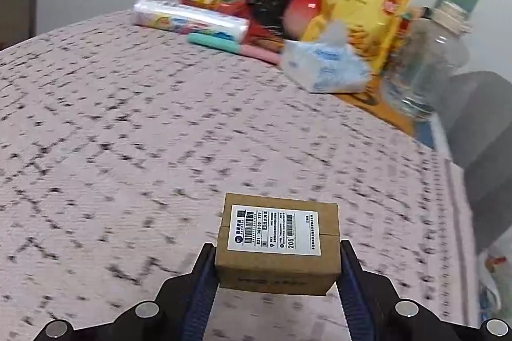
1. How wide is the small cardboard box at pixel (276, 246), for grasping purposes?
4.4 centimeters
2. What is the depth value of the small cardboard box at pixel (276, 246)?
11.2 centimeters
